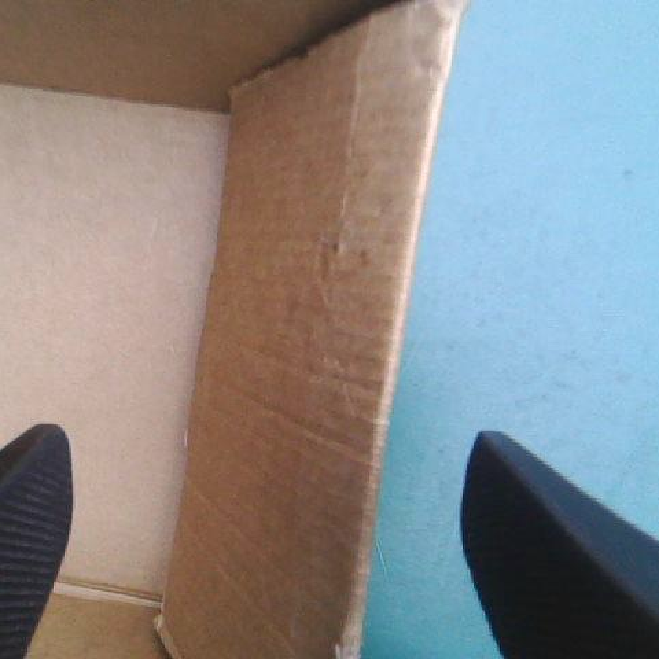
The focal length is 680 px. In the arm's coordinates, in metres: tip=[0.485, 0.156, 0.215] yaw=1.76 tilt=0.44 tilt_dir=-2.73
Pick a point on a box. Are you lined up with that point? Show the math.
Box: at (25, 234)
Spot straight below the gripper: (282, 443)
Offset right in the image ≈ -0.101 m
Offset up in the image ≈ 0.062 m
Image right, in the arm's axes = (cos(yaw), sin(yaw)) = (cos(1.76), sin(1.76)) = (-0.188, 0.982)
Image up, in the arm's axes = (-sin(yaw), cos(yaw)) = (-0.982, -0.188)
Move = offset right × image right + offset up × image up = -0.101 × (-0.188, 0.982) + 0.062 × (-0.982, -0.188) = (-0.042, -0.111) m
Target = tip + move = (0.485, 0.156) + (-0.042, -0.111) = (0.443, 0.045) m
Distance to move = √((-0.042)² + (-0.111)²) = 0.119 m
Lined up (within 0.02 m)? 0.119 ≥ 0.02, so no
